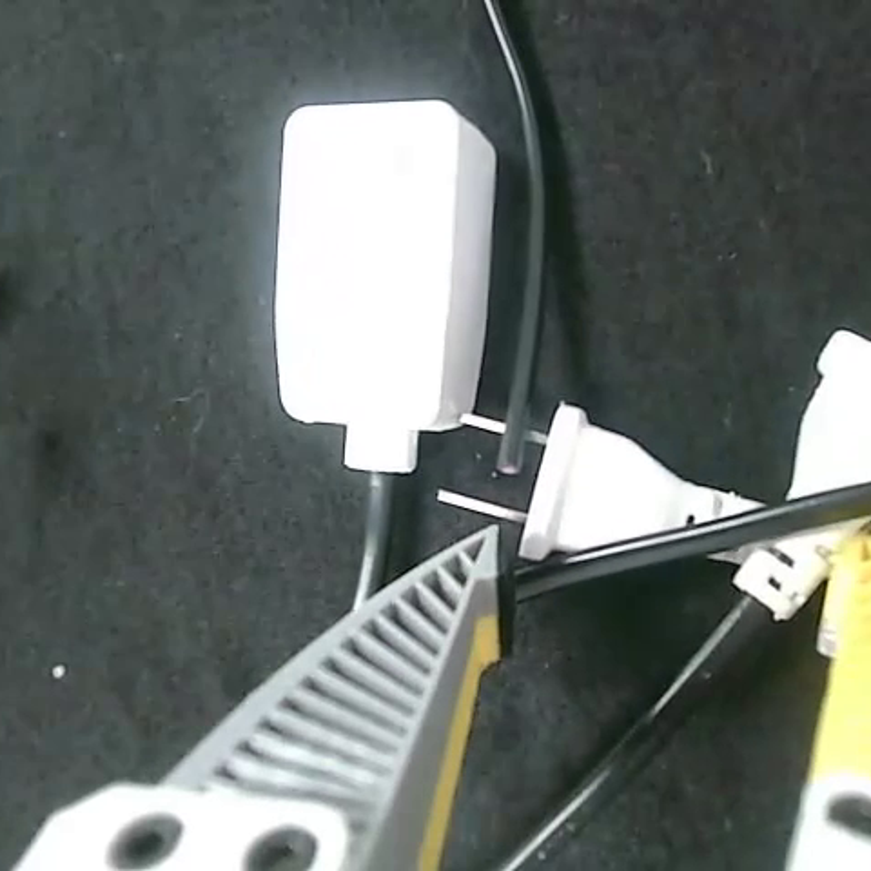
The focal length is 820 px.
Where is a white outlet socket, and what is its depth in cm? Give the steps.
Pixel: (378, 265)
Endpoints: (374, 470), (391, 102)
Size in the image = √((391 − 374)² + (470 − 102)²) = 368 px
Physical size ≈ 5.7 cm
Depth = focal length × physical size / size in the image = 820 × 5.7 / 368 = 12.7 cm
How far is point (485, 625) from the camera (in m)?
0.110
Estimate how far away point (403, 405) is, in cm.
12.8
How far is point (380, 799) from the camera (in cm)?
7.7
